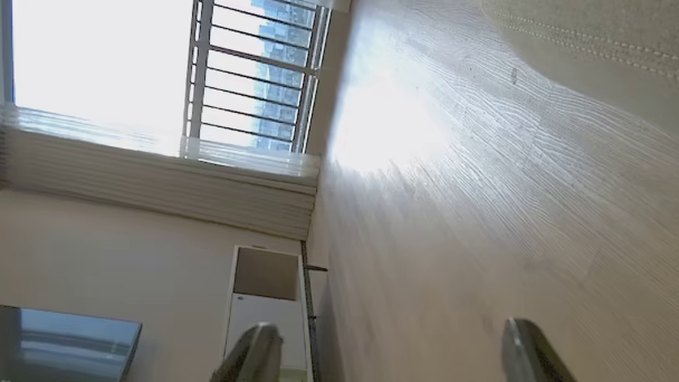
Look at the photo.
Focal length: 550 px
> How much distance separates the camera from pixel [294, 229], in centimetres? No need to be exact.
about 389 cm
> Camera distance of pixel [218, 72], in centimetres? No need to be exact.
about 377 cm
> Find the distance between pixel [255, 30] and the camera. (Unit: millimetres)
about 3708 mm
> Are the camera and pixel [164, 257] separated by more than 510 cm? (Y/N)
N
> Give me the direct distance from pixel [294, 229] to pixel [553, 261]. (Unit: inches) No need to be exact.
about 122 in
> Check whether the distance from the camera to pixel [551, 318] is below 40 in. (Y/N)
Y
